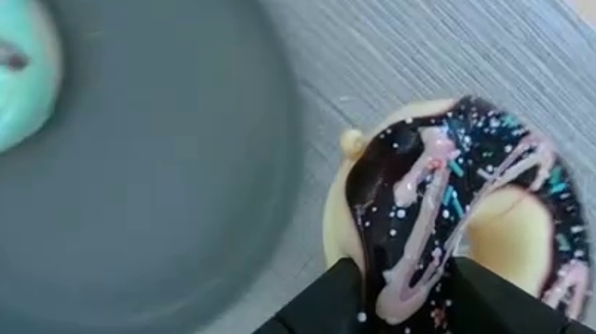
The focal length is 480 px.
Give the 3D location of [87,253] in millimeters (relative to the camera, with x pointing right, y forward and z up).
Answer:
(-94, 223, -39)

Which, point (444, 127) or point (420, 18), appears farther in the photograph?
point (420, 18)

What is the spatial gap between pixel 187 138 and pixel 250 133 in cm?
2.8

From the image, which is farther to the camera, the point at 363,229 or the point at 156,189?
the point at 156,189

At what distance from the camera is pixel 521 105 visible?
0.684ft

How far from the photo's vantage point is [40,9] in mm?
200

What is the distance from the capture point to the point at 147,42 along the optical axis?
8.35 inches

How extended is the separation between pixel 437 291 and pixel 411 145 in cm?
3.0

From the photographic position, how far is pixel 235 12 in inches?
8.21

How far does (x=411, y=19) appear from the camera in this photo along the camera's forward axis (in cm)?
20.9

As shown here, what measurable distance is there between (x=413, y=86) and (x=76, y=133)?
14.9cm

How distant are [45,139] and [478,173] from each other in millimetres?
192

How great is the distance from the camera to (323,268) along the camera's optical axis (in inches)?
8.68

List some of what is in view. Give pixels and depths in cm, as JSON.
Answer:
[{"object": "chocolate-white donut", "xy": [454, 235], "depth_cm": 9.5}]

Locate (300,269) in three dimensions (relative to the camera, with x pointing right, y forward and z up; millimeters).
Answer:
(2, 221, -48)

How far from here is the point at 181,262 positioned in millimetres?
219

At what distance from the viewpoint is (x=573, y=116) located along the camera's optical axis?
207 millimetres
